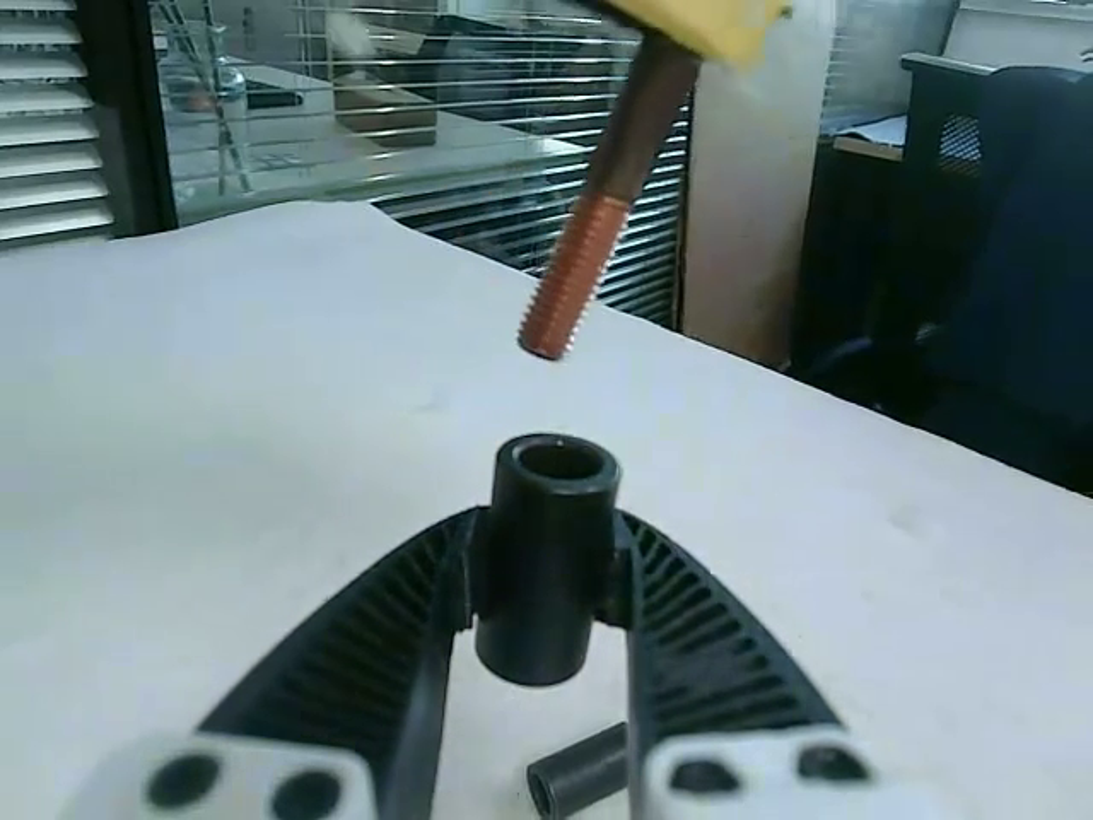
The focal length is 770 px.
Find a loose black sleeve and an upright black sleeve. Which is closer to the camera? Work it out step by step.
Loose black sleeve: pixel (581, 774), depth ≈ 23.1 cm
Upright black sleeve: pixel (549, 549), depth ≈ 11.9 cm
Comparison: 11.9 < 23.1
Closer: upright black sleeve
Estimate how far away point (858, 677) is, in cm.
29.0
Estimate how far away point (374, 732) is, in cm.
8.3
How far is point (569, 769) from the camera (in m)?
0.231
